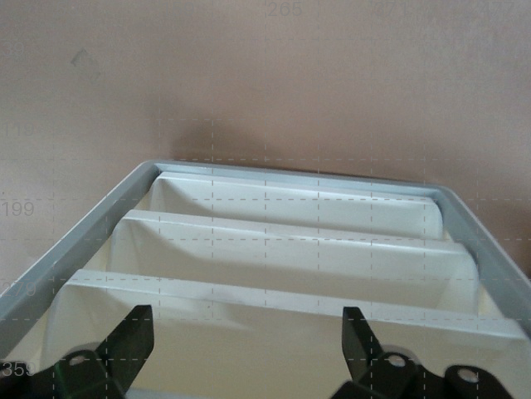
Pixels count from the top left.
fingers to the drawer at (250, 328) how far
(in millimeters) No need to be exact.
12 mm

